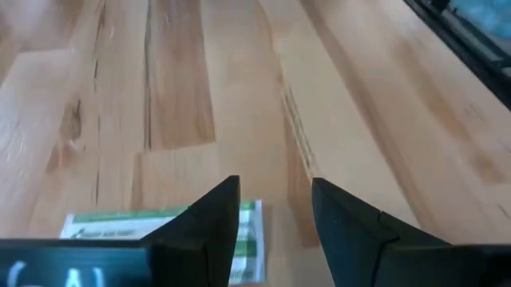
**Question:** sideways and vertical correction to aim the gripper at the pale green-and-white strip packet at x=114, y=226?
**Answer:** left 6.9 cm, down 1.2 cm

